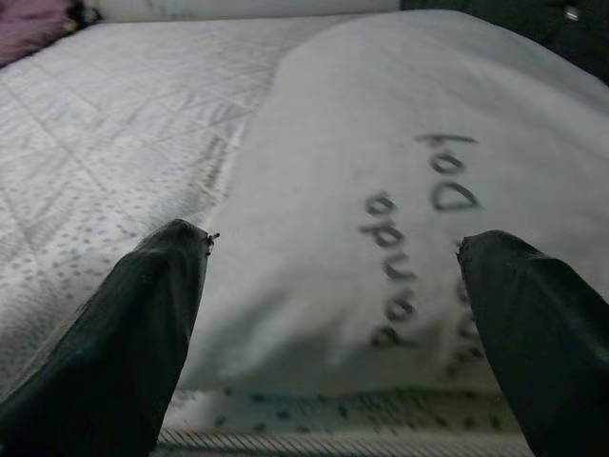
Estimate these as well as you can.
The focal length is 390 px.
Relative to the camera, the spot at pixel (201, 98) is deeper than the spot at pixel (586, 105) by 48 cm.
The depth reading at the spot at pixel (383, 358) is 21 cm.
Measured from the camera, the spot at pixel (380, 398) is 26 cm away.
